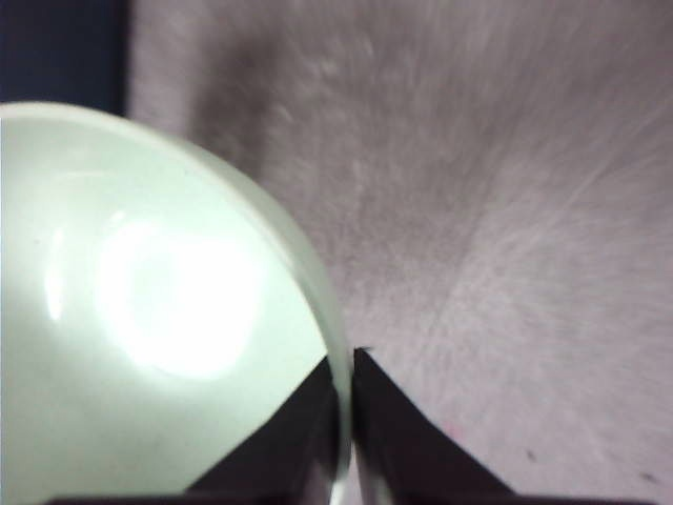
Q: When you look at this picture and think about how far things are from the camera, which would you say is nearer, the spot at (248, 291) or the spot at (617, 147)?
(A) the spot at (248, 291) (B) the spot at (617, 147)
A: A
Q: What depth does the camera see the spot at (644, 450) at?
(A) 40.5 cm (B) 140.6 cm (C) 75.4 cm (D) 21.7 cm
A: D
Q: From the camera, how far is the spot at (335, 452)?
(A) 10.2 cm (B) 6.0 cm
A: A
